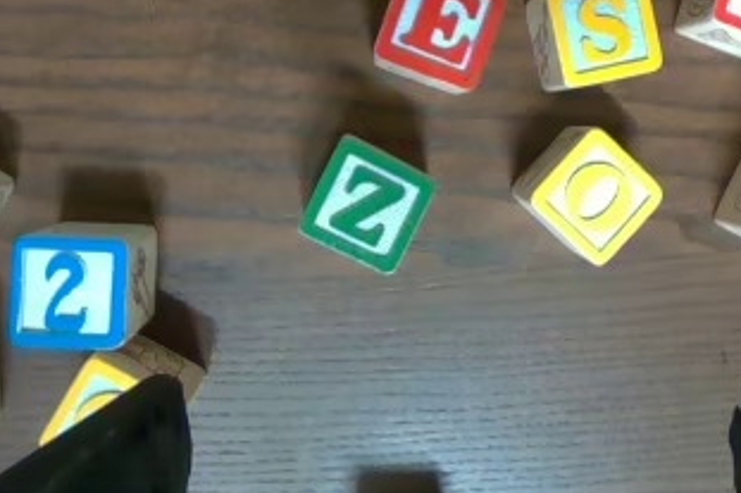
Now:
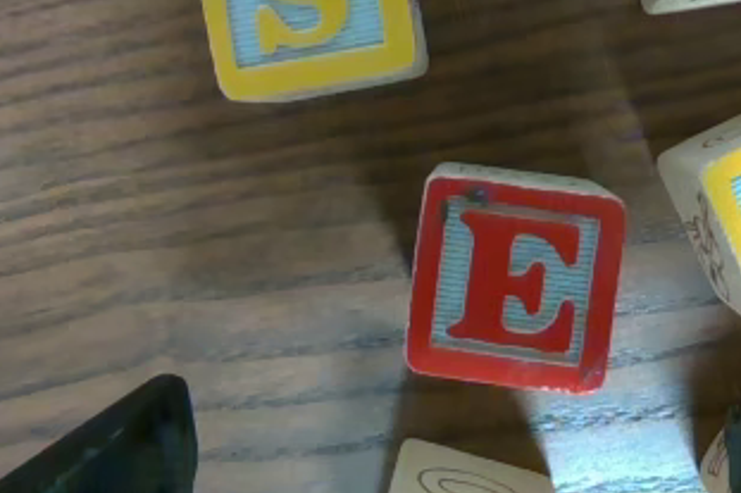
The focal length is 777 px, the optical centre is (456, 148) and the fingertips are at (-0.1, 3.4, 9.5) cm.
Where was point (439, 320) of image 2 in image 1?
[398, 32]
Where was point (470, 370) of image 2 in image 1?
[407, 60]
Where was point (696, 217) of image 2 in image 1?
[540, 26]
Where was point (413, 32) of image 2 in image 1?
out of view
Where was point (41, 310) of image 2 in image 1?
[136, 8]
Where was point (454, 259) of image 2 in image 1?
[412, 2]
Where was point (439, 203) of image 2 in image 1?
out of view
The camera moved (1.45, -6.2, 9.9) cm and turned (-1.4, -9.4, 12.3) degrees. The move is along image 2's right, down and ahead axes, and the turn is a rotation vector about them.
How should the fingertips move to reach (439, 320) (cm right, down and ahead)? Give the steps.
Same point in image 1: (398, 32)
Lens distortion: small
Without the rotation = (398, 32) rotated by (1.4, 9.4, -12.3) degrees = (499, 14)
Disparity in y = 14 - 320 = -306 px
Pixels from centre = 14 - 148 = -134 px
Depth = (focal length * move down - pixels from centre * move ahead) / disparity = (777 * (-6.2) - (-134) * 9.9) / (-306) = (-4817.4 - (-1326.6)) / (-306) = -3490.8 / (-306) = 11.4 cm
Right of the camera = (x - centre x) * depth / focal length = (439 - 456) * 11.4 / 777 = -0.2 cm
Down from the camera = (y - centre y) * depth / focal length = (320 - 148) * 11.4 / 777 = 2.5 cm
From the fingertips = (right, down, depth) - fingertips = (-0.2, 2.5, 11.4) - (-0.1, 3.4, 9.5) = (-0.1, -0.9, 1.9) cm
Between the fingers? no
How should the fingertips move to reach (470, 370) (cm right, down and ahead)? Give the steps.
Same point in image 1: (407, 60)
Lens distortion: small
Without the rotation = (407, 60) rotated by (1.4, 9.4, -12.3) degrees = (514, 40)
Disparity in y = 40 - 370 = -330 px
Pixels from centre = 40 - 148 = -108 px
Depth = (focal length * move down - pixels from centre * move ahead) / disparity = (777 * (-6.2) - (-108) * 9.9) / (-330) = (-4817.4 - (-1069.2)) / (-330) = -3748.2 / (-330) = 11.4 cm
Right of the camera = (x - centre x) * depth / focal length = (470 - 456) * 11.4 / 777 = 0.2 cm
Down from the camera = (y - centre y) * depth / focal length = (370 - 148) * 11.4 / 777 = 3.3 cm
From the fingertips = (right, down, depth) - fingertips = (0.2, 3.3, 11.4) - (-0.1, 3.4, 9.5) = (0.3, -0.1, 1.9) cm
Between the fingers? no
